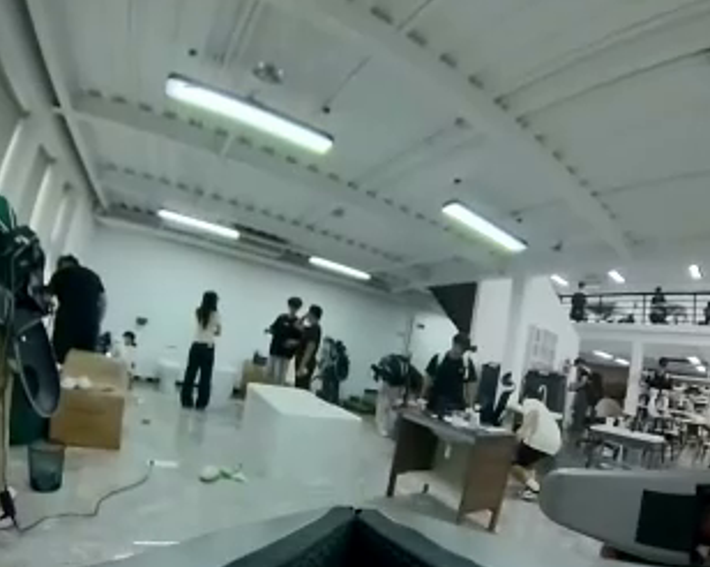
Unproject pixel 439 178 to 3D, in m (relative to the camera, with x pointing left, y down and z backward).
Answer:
(-0.797, -1.014, -3.291)

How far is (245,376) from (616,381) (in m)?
5.543

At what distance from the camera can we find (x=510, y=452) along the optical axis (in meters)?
2.121

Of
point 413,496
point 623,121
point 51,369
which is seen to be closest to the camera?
point 51,369

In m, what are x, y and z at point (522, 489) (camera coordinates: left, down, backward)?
(-1.729, 2.050, -2.954)

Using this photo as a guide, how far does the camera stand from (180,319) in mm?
4943

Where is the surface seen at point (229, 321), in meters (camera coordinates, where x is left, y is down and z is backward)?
(1.955, 0.562, -5.213)

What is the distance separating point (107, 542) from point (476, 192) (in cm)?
388.2

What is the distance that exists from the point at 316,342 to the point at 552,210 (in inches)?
128.22

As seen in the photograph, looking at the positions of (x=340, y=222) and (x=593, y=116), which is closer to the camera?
(x=593, y=116)

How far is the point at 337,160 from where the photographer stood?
3291mm

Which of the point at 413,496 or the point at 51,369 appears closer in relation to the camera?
the point at 51,369

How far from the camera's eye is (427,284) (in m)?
5.471

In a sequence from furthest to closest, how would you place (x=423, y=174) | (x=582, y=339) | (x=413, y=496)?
(x=582, y=339), (x=423, y=174), (x=413, y=496)

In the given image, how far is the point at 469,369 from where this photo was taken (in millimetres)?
3427

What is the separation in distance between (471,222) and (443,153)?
0.815 meters

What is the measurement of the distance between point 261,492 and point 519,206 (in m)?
3.552

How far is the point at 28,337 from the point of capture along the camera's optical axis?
3.998 ft

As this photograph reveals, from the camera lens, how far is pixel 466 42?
177.8 centimetres

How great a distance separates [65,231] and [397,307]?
4.882 metres

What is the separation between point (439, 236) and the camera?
4.451m

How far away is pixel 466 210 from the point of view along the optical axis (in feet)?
10.440

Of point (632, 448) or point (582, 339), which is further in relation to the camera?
point (582, 339)
